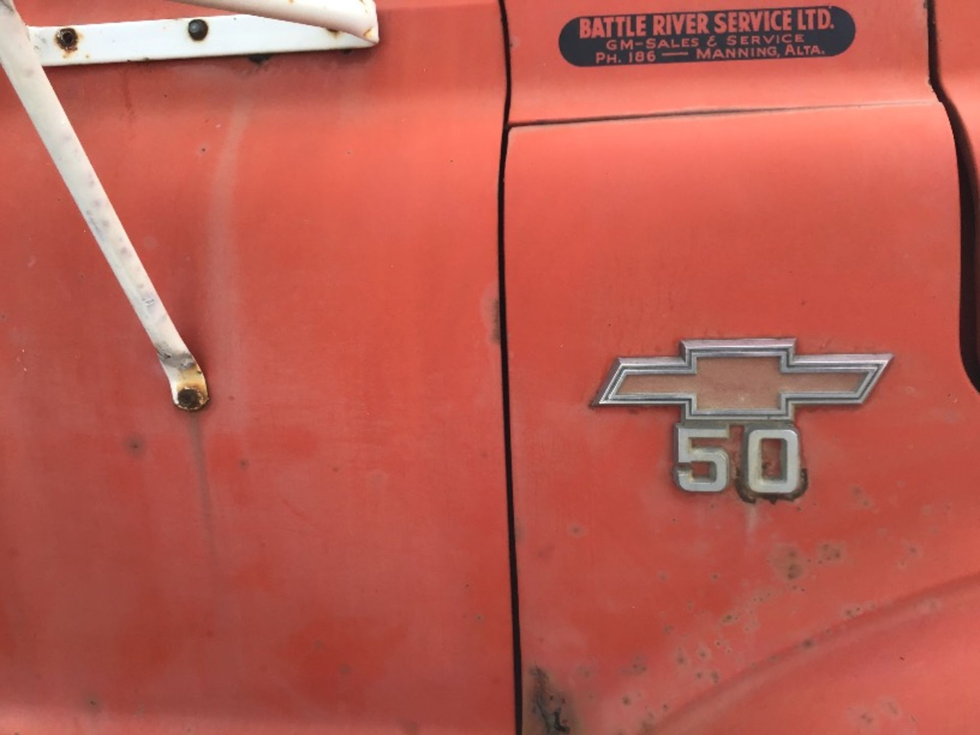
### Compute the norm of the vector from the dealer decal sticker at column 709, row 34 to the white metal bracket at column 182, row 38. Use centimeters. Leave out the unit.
33.0

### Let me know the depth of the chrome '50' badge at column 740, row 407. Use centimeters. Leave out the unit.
63.5

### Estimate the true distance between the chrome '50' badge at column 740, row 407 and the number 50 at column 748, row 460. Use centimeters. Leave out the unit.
3.3

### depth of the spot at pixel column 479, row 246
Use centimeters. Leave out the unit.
64.8

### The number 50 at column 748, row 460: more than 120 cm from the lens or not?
no

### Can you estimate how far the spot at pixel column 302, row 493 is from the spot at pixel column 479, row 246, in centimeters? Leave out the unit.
18.6

